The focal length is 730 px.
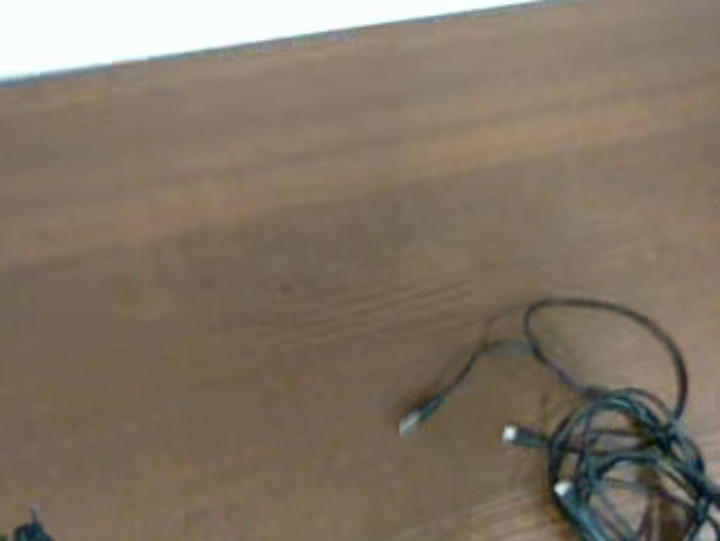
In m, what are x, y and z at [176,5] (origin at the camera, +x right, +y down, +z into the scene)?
(-0.129, -0.186, 0.535)

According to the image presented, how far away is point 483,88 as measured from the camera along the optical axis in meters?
0.587

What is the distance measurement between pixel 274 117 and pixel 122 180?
11.9 centimetres

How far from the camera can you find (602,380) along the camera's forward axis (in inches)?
19.10

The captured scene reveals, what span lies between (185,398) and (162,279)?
0.274ft

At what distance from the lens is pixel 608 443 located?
46.6cm

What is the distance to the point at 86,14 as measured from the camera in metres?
0.519

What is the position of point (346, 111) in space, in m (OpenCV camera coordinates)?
(-0.009, -0.119, 0.563)

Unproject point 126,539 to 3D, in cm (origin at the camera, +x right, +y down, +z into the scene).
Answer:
(-13.3, 15.5, 41.4)

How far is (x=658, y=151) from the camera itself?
22.76 inches

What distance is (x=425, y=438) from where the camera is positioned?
1.497ft

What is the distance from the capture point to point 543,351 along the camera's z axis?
0.491 m

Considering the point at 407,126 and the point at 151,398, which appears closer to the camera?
the point at 151,398

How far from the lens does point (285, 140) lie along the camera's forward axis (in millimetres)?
546

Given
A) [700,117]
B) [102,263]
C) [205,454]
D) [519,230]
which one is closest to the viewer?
[205,454]

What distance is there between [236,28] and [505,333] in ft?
1.001

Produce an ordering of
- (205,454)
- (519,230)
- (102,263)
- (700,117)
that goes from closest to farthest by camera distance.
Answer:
(205,454) → (102,263) → (519,230) → (700,117)

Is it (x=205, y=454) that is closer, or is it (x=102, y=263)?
(x=205, y=454)

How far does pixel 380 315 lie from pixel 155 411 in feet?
0.510

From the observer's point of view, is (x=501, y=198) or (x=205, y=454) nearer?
(x=205, y=454)

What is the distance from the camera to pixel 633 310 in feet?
1.677

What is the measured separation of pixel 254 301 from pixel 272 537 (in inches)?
5.97

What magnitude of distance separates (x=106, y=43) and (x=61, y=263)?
17.0cm
